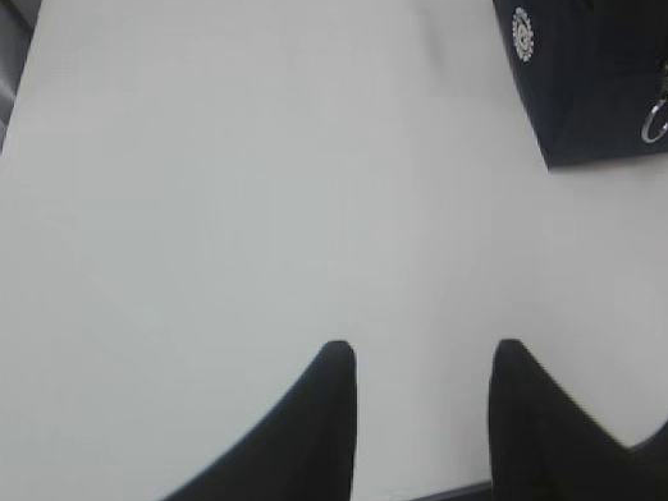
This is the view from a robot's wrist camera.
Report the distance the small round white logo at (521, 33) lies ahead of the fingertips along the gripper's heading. 243 millimeters.
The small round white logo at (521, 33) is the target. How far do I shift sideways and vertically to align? Right by 55 millimeters and up by 45 millimeters.
